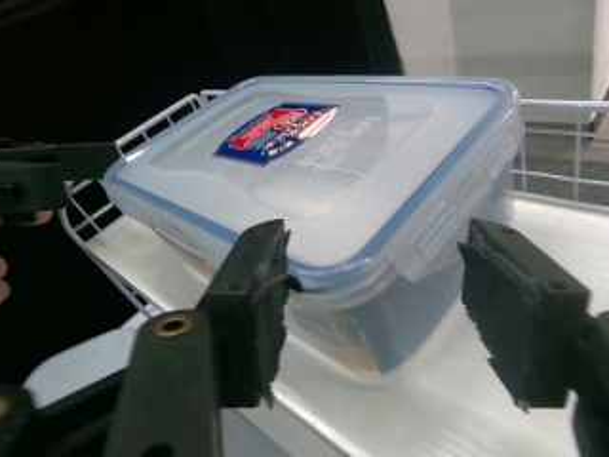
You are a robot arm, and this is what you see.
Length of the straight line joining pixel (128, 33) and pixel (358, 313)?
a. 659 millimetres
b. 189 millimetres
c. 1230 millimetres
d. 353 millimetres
c
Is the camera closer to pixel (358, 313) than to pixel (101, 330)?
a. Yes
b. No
a
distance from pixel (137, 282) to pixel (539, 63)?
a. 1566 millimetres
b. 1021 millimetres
a
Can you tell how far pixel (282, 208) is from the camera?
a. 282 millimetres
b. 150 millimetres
b
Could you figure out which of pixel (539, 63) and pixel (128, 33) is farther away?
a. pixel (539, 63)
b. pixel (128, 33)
a
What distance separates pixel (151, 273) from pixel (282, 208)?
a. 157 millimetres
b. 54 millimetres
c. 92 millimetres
a
